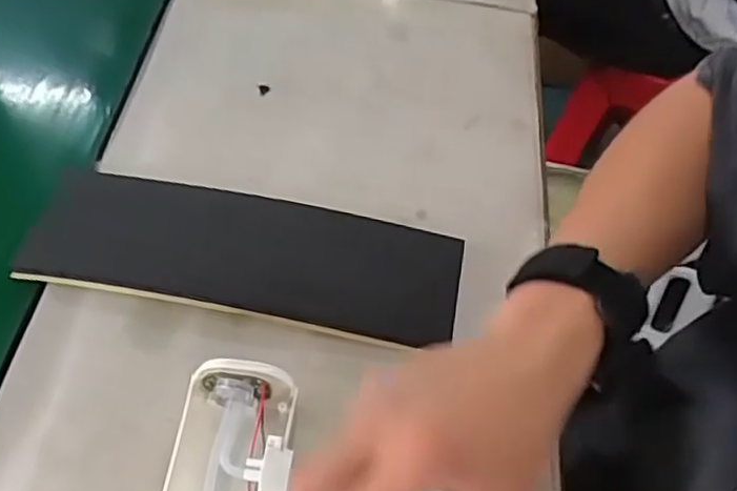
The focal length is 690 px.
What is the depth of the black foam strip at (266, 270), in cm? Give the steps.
Edge pixels: (35, 222), (458, 296)
Physical size ≈ 29.6 cm
Size in the image = √((458 - 35)² + (296 - 222)²) = 429 px
Distance from the camera = focal length · physical size / size in the image = 690 · 29.6 / 429 = 47.6 cm
